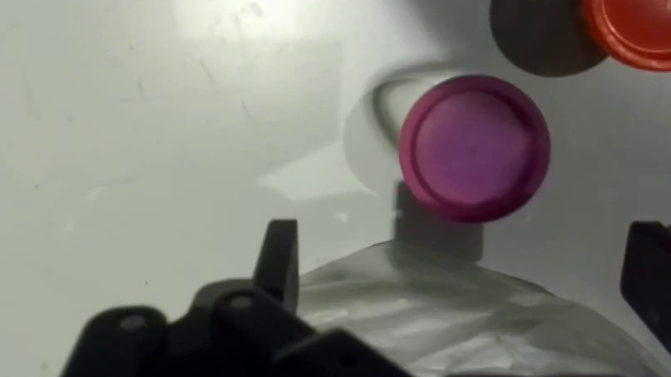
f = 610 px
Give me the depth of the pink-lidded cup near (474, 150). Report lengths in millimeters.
207 mm

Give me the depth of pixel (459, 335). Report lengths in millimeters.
222 mm

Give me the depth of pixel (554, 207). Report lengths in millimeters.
260 mm

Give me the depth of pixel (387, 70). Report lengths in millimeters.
255 mm

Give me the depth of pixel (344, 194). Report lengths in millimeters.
272 mm

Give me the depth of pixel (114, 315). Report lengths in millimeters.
110 mm

